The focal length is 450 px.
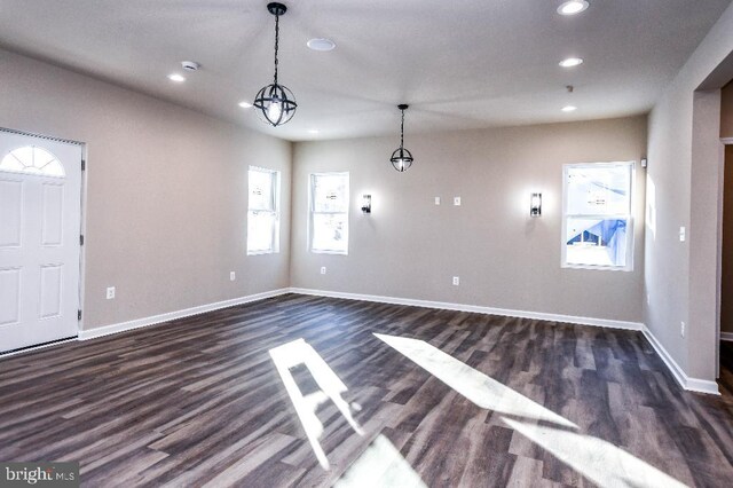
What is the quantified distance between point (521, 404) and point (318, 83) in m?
3.67

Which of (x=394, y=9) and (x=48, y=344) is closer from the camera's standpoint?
(x=394, y=9)

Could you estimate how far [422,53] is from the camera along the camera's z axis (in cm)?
392

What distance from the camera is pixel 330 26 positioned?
11.3 feet

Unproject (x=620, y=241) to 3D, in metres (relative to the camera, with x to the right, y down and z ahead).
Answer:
(3.43, -0.04, 6.02)

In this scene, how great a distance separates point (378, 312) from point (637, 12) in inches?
186

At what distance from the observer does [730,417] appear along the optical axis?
3092 millimetres

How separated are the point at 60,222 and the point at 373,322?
3722 mm

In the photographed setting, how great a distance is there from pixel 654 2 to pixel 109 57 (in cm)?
449

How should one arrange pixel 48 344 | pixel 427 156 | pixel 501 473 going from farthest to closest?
pixel 427 156, pixel 48 344, pixel 501 473

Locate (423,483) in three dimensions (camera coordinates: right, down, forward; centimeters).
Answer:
(28, 119, 221)

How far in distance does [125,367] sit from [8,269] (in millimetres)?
1529

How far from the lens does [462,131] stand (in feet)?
22.6

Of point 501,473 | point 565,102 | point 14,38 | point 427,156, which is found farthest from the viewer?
point 427,156

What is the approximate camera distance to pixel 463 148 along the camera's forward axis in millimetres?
6883

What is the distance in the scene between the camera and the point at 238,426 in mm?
2797

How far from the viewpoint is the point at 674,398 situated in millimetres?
3439

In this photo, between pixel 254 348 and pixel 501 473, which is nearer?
pixel 501 473

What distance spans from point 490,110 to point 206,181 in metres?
3.98

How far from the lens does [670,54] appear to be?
378 cm

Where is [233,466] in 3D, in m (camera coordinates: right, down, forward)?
(-0.70, 1.16, 2.33)

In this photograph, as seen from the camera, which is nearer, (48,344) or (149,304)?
(48,344)

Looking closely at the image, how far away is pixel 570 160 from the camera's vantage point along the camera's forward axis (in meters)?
6.20
